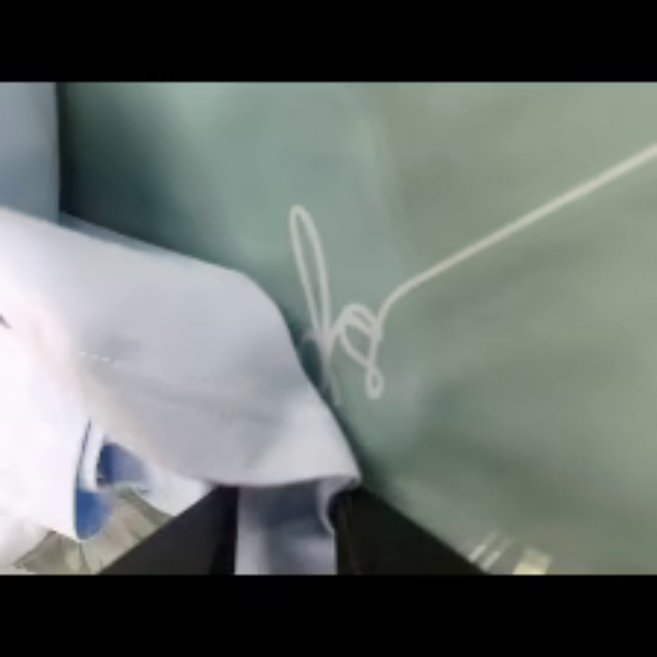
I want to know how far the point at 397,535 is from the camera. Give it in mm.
151 mm
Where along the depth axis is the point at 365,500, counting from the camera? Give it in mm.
174 mm
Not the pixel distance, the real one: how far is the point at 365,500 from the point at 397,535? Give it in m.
0.023 m
